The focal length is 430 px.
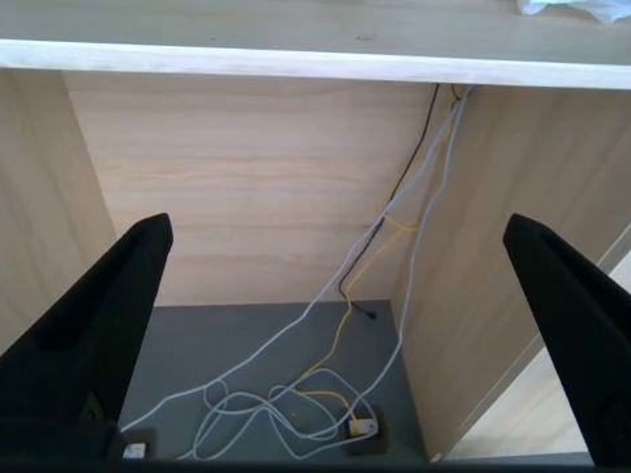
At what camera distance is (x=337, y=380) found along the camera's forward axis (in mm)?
1164

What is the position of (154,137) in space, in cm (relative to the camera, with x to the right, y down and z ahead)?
(-32.3, -19.9, 89.6)

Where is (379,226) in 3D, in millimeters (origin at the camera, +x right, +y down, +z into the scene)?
(160, -22, 1110)

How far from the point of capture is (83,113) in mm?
846

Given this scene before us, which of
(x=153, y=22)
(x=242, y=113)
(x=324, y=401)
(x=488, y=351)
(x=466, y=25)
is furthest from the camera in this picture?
(x=324, y=401)

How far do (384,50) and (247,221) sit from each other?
31.88 inches

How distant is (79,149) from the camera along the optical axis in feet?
2.817

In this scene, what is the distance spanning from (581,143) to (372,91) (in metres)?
0.406

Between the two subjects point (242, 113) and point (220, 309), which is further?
point (220, 309)

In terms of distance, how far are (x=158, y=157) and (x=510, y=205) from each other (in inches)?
27.02

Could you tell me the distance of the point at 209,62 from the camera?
28.5cm

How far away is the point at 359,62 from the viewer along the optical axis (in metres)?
0.295

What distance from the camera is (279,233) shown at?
44.00 inches

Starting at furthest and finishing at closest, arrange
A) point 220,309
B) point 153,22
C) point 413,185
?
point 220,309
point 413,185
point 153,22

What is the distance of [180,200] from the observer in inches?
39.86

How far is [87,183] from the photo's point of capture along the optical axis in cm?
90.0

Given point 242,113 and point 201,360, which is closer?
point 242,113

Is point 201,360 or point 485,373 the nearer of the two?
point 485,373

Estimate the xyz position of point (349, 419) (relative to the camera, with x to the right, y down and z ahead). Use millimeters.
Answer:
(85, 458, 1100)

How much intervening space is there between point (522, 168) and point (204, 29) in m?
0.560

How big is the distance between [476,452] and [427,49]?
926 mm

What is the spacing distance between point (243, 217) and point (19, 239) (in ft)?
1.647

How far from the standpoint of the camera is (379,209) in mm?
1087
